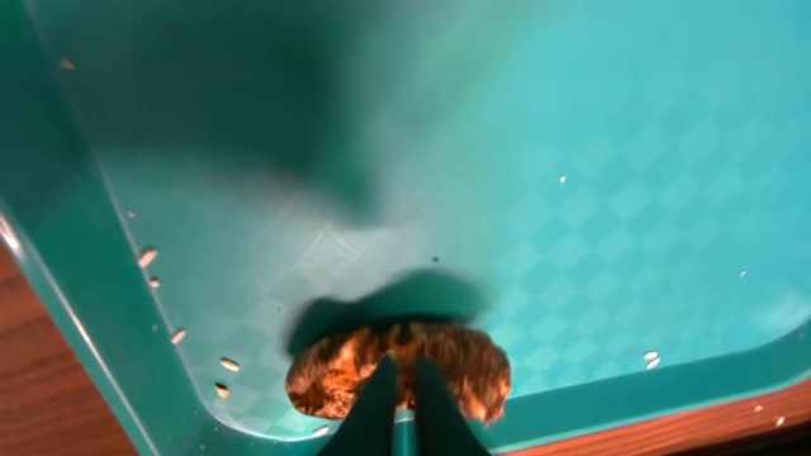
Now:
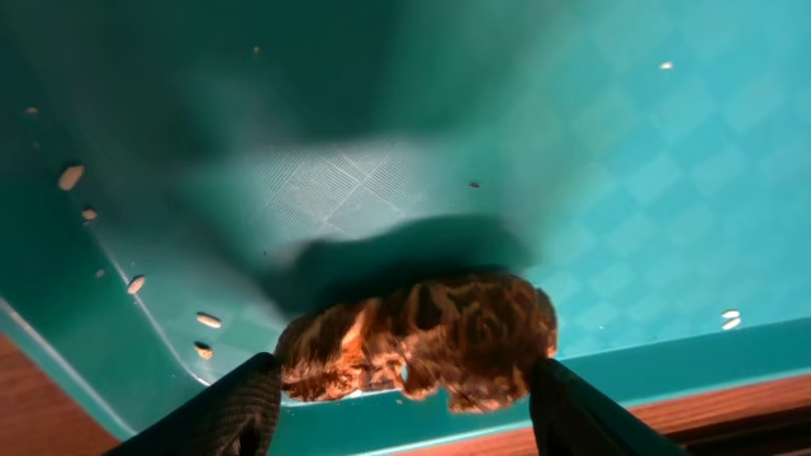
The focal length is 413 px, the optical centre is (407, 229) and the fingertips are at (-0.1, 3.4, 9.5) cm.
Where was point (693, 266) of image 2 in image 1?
[612, 317]
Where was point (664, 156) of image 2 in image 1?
[573, 238]
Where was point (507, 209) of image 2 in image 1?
[462, 274]
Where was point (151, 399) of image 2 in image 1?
[177, 432]
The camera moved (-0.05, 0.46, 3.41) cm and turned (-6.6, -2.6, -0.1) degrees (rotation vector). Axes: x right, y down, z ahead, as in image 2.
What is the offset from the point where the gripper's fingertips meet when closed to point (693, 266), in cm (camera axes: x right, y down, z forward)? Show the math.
Match in image 1: (612, 317)
Lens distortion: small
With the camera's turn undone = (612, 317) rotated by (6.6, 2.6, 0.1) degrees = (632, 270)
Shift in x = 632 − 693 = -61 px
Pixels from centre = 632 − 407 = 225 px
Depth = (focal length × move right − pixels from centre × move ahead) / shift = (413 × (-0.05) − 225 × 3.41) / (-61) = (-20.65 − 767.25) / (-61) = -787.9 / (-61) = 12.9 cm
Right of the camera ≈ 9.1 cm
Down from the camera ≈ 1.2 cm
Offset = (right, down, depth) − fingertips = (9.1, 1.2, 12.9) − (-0.1, 3.4, 9.5) = (9.2, -2.2, 3.4) cm
Between the fingers? no
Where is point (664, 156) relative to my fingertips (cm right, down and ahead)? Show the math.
Match in image 1: (573, 238)
Lens distortion: small
With the camera's turn undone = (573, 238) rotated by (6.6, 2.6, 0.1) degrees = (596, 190)
Shift in x = 596 − 664 = -68 px
Pixels from centre = 596 − 407 = 189 px
Depth = (focal length × move right − pixels from centre × move ahead) / shift = (413 × (-0.05) − 189 × 3.41) / (-68) = (-20.65 − 644.49) / (-68) = -665.14 / (-68) = 9.8 cm
Right of the camera = (x − centre x) × depth / focal length = (664 − 407) × 9.8 / 413 = 6.1 cm
Down from the camera = (y − centre y) × depth / focal length = (156 − 229) × 9.8 / 413 = -1.7 cm
Offset = (right, down, depth) − fingertips = (6.1, -1.7, 9.8) − (-0.1, 3.4, 9.5) = (6.2, -5.1, 0.3) cm
Between the fingers? no
